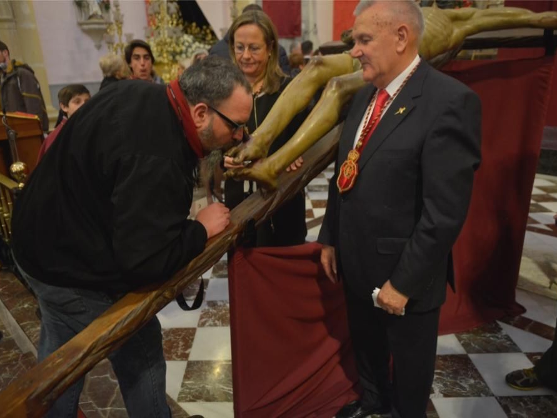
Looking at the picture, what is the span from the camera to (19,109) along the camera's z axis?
4390mm

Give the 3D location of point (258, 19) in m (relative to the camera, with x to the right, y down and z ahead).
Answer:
(-0.10, -0.91, 1.98)

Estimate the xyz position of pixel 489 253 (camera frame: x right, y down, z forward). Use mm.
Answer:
(1251, 262, 2496)

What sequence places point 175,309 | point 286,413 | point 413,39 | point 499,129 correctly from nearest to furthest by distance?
point 413,39 < point 286,413 < point 499,129 < point 175,309

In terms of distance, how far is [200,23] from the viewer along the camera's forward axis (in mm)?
8850

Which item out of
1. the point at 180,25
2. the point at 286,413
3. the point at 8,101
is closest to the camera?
the point at 286,413

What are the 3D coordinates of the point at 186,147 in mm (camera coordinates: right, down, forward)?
(-261, -173, 1163)

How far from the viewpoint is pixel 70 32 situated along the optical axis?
828 cm

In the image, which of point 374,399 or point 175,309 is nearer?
point 374,399

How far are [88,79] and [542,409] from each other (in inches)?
372

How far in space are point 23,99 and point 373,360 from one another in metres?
4.56

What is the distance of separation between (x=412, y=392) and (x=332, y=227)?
696 millimetres

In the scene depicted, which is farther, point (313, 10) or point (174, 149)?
point (313, 10)

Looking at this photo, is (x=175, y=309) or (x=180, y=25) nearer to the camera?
(x=175, y=309)

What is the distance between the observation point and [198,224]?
1280 mm

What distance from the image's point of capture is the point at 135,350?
1.44m

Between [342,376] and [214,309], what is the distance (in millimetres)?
1048

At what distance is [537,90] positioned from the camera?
2148 mm

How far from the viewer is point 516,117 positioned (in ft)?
7.32

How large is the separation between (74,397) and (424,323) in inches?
48.7

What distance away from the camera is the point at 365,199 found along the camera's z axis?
1382mm

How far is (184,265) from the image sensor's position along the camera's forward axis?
48.3 inches

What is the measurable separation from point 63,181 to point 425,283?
115 cm
